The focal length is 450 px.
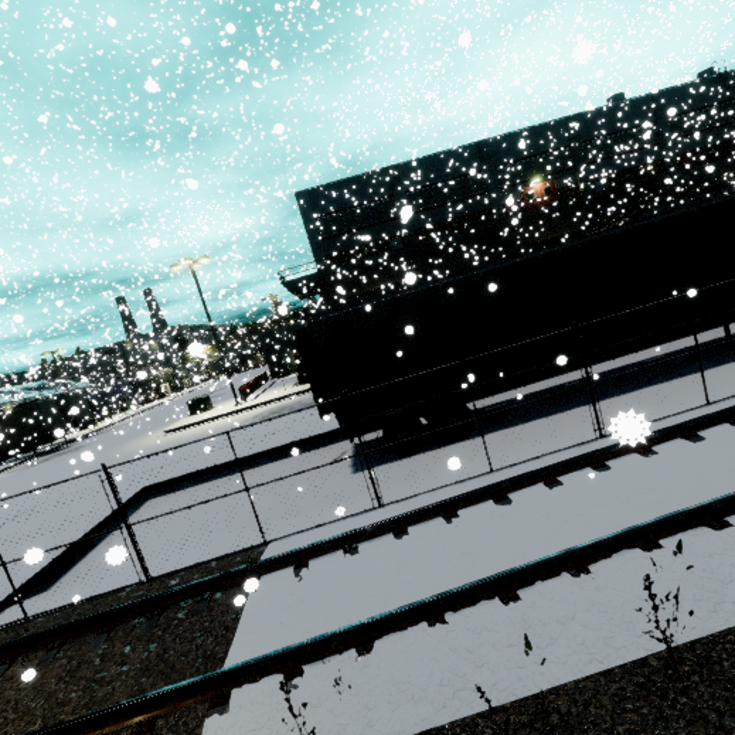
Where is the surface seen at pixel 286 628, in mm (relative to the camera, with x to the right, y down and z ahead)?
(-910, 2949, 5025)

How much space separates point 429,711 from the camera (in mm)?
3554

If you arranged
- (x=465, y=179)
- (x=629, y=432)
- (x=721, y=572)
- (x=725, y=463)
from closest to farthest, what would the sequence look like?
1. (x=629, y=432)
2. (x=721, y=572)
3. (x=725, y=463)
4. (x=465, y=179)

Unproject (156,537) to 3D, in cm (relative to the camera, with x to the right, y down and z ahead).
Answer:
(-507, 411, 1084)

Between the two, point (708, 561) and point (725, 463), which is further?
point (725, 463)

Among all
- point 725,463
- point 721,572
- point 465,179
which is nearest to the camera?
point 721,572

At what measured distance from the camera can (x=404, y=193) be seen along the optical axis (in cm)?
3909

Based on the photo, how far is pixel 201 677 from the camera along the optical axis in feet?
14.2

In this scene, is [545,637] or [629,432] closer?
[629,432]

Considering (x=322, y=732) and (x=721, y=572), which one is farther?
(x=721, y=572)

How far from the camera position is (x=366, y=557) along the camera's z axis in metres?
6.09

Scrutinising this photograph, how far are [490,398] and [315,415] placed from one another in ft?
27.1

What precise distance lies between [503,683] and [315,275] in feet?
113

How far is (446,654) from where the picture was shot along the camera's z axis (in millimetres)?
4000

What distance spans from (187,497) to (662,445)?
1227 cm

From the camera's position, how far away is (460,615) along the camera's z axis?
4.37 m

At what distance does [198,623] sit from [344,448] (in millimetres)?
8336

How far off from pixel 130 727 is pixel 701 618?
5.25 m

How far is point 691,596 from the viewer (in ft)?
12.7

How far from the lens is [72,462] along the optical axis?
388 inches

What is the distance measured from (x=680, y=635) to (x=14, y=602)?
1094cm

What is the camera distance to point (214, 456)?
630 inches

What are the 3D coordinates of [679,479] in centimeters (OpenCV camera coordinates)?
(402, 146, 573)
